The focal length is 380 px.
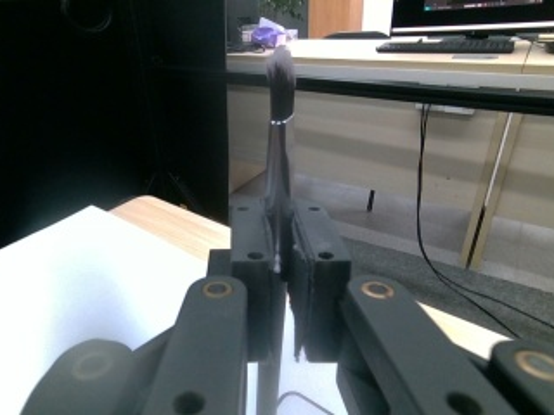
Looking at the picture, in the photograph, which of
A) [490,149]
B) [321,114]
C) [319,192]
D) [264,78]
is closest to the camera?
[264,78]

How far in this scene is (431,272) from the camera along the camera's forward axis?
58.65 inches

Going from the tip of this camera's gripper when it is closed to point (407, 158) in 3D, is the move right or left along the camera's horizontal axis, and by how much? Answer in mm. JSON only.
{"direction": "right", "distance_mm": 463}

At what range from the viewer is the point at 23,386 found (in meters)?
0.308

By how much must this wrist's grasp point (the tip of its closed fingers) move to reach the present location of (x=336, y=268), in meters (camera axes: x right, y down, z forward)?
(0.013, 0.006, -0.037)

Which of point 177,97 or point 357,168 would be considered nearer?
point 177,97

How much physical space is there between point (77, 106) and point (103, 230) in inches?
35.62

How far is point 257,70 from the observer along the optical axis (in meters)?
1.203

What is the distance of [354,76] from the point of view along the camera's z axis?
3.421 ft

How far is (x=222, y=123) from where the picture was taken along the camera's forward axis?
1.323 meters

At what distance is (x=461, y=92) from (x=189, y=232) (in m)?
0.689

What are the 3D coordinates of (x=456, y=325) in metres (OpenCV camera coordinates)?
(0.180, 0.120, 0.396)

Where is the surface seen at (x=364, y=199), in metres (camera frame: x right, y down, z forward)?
(0.439, -0.040, 1.965)

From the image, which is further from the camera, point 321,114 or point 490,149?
point 321,114

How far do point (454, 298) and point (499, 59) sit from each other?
78.2 centimetres

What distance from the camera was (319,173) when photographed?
5.370 feet

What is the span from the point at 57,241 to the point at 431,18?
4.829 ft

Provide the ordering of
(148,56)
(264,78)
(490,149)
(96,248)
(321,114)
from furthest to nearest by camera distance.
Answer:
1. (321,114)
2. (148,56)
3. (490,149)
4. (264,78)
5. (96,248)

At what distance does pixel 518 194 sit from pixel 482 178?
114 millimetres

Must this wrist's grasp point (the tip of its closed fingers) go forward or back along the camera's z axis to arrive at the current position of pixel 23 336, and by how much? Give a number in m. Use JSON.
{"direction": "forward", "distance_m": 0.244}

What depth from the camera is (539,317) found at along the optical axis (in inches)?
50.29

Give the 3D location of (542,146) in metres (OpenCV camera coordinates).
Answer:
(0.776, -0.181, 1.172)

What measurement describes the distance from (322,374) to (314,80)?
876mm

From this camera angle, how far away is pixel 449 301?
1.360 m

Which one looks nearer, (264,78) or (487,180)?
(264,78)

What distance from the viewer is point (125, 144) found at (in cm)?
142.8

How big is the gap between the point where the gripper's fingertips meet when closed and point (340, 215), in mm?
1765
